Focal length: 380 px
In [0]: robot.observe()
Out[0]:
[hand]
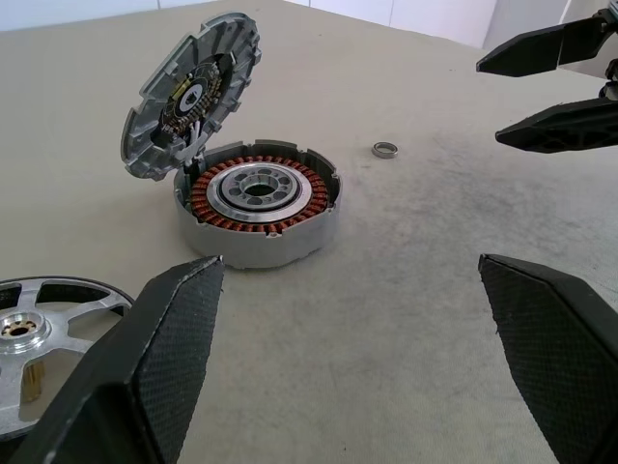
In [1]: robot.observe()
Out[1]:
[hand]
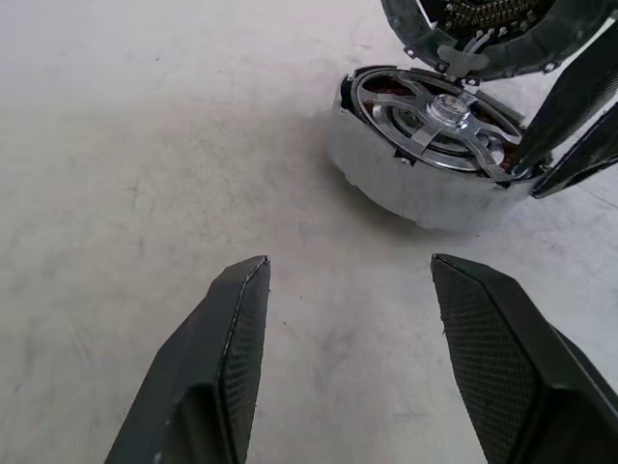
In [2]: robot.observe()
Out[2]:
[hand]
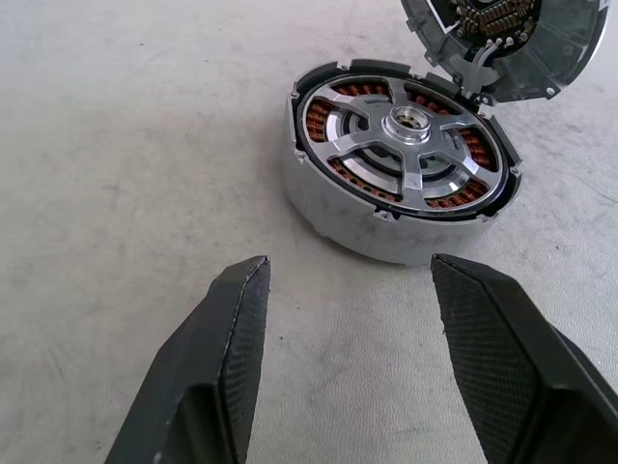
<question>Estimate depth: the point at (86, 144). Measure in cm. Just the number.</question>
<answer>14.0</answer>
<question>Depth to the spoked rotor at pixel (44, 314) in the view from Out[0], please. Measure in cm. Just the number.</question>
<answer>11.5</answer>
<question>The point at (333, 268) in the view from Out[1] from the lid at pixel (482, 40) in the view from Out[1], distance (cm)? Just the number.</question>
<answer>9.0</answer>
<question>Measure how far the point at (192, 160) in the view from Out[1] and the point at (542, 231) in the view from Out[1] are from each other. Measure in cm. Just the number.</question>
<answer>14.2</answer>
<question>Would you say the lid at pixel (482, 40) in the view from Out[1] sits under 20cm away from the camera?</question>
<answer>yes</answer>
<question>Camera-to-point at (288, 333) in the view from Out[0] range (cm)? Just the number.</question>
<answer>14.6</answer>
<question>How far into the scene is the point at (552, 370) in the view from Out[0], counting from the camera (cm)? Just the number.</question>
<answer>7.0</answer>
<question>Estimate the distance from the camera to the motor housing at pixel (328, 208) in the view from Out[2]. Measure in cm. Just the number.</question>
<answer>11.7</answer>
